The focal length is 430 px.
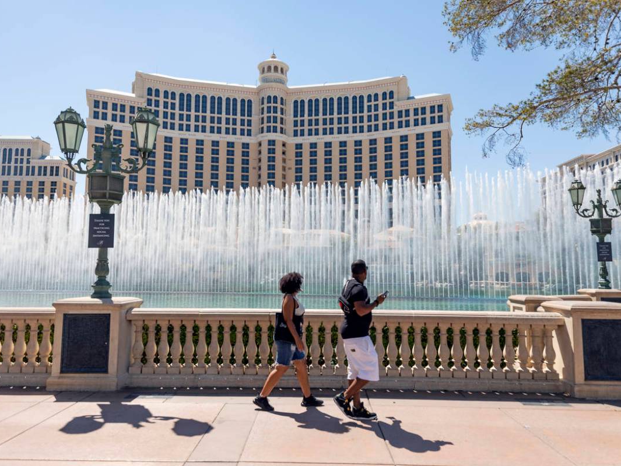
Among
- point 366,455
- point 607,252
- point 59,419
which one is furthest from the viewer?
point 607,252

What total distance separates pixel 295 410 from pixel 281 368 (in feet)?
1.76

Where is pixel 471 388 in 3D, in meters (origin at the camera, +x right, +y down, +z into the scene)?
(2.31, 2.23, 6.17)

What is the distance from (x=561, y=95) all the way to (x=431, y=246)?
2157cm

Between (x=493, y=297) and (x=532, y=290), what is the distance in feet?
13.6

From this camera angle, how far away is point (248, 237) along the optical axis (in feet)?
105

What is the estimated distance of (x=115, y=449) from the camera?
408 centimetres

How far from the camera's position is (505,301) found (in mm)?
22584

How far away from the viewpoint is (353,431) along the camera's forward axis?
178 inches

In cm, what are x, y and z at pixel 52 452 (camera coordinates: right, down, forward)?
(-237, 201, 401)

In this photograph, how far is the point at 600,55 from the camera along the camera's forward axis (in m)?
8.17

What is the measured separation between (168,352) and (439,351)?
4.07m

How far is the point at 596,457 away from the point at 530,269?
85.9 feet

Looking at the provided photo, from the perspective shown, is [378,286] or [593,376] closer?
[593,376]

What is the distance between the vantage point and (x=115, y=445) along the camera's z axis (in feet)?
13.7

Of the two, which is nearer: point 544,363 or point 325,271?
point 544,363

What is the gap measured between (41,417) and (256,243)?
2698 cm

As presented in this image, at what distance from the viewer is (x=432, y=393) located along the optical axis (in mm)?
6065

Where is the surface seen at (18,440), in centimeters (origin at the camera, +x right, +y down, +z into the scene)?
(-286, 203, 429)

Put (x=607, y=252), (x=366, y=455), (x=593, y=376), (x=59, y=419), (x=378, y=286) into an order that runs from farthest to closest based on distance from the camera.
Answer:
(x=378, y=286), (x=607, y=252), (x=593, y=376), (x=59, y=419), (x=366, y=455)

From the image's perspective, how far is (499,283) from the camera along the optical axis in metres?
27.0

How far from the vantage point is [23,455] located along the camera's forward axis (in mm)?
3914

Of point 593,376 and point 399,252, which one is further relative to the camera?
point 399,252
